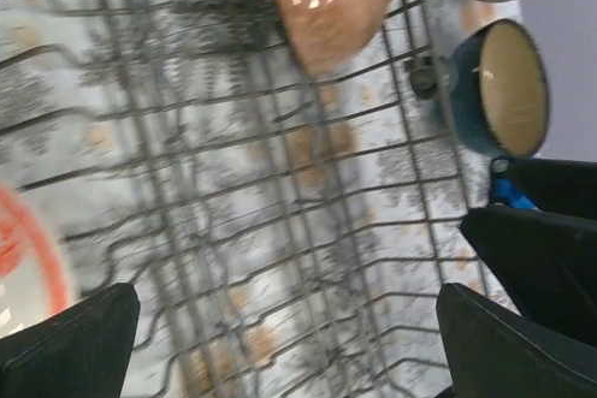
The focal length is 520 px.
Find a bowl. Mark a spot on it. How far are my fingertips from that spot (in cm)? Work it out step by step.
Where the fingertips would meet: pixel (289, 288), depth ≈ 14.9 cm
Bowl: pixel (498, 94), depth ≈ 45.3 cm
Ahead = object depth − fingertip depth = 45.3 − 14.9 = 30.4 cm
Right of the fingertips ≈ 17.9 cm
Down from the fingertips ≈ -13.2 cm
Total distance = √(ahead² + right² + down²) = √(30.4² + 17.9² + (-13.2)²) = 37.7 cm
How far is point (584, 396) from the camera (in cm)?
7.5
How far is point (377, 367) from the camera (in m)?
0.42
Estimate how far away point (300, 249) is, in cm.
37.5
